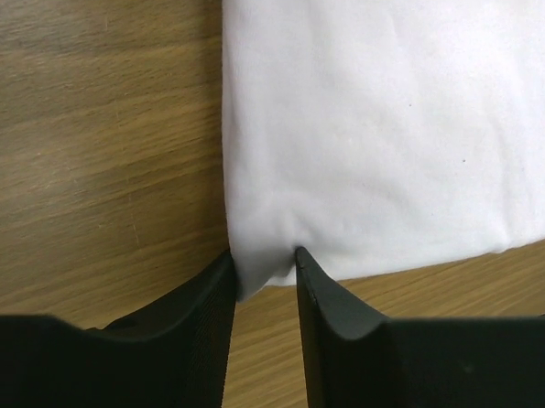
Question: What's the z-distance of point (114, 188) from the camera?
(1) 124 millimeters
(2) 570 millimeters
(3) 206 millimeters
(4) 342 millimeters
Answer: 1

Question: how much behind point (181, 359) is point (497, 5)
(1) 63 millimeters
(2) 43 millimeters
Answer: 1

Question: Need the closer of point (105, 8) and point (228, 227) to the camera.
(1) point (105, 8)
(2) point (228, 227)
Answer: 1

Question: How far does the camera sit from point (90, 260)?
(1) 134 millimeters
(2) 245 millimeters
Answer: 1

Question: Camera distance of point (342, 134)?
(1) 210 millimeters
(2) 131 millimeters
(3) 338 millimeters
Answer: 2

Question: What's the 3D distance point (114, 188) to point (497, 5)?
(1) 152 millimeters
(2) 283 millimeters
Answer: 1

